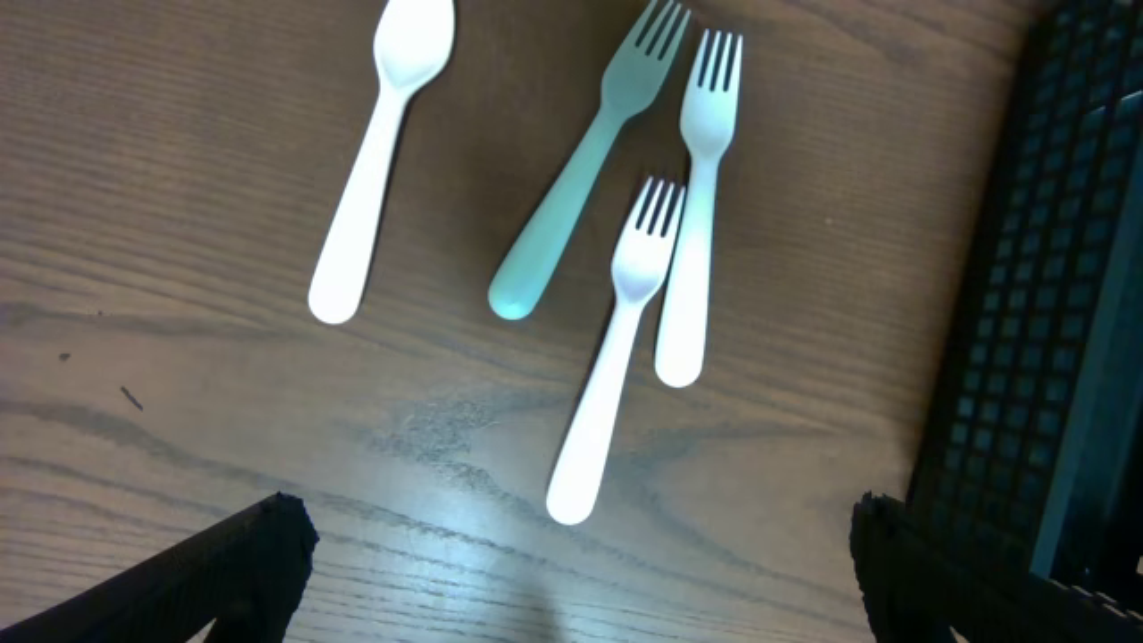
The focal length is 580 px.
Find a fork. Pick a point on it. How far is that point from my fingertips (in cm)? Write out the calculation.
Where the fingertips would meet: at (569, 528), depth ≈ 9.5 cm
Fork: at (640, 261), depth ≈ 26.6 cm
Ahead = object depth - fingertip depth = 26.6 - 9.5 = 17.1 cm
Right of the fingertips ≈ 3.0 cm
Down from the fingertips ≈ -6.2 cm
Straight-line distance = sqrt(ahead^2 + right^2 + down^2) = sqrt(17.1^2 + 3.0^2 + (-6.2)^2) = 18.4 cm
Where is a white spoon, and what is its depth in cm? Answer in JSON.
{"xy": [415, 36], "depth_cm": 25.7}
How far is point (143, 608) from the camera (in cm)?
6.1
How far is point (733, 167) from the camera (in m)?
0.274
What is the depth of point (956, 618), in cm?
7.0
